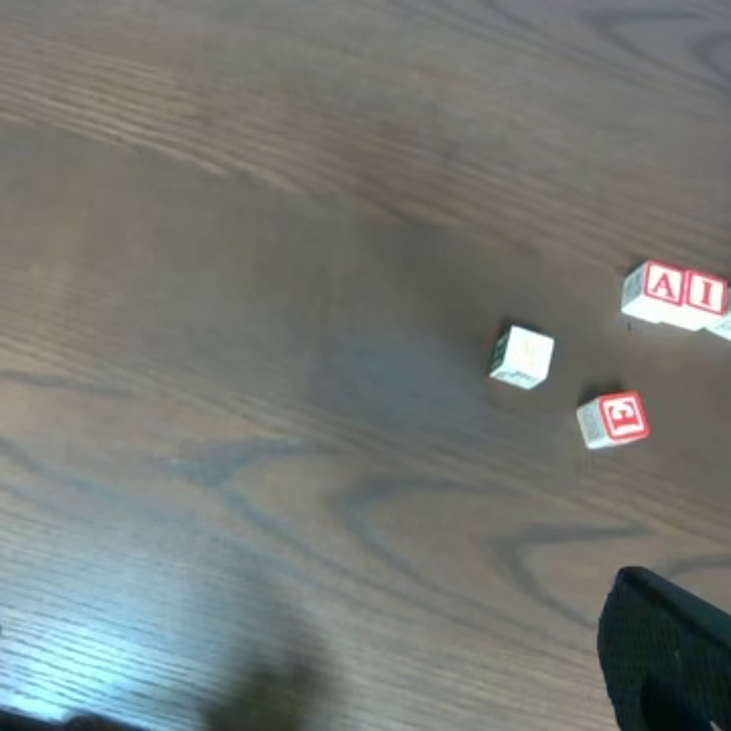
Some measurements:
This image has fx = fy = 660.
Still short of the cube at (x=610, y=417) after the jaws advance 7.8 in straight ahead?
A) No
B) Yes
B
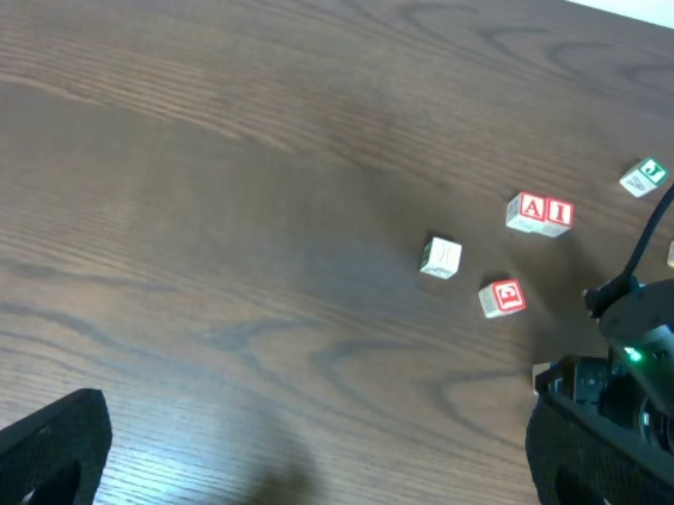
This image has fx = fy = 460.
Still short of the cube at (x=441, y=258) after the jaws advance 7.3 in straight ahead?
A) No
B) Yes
B
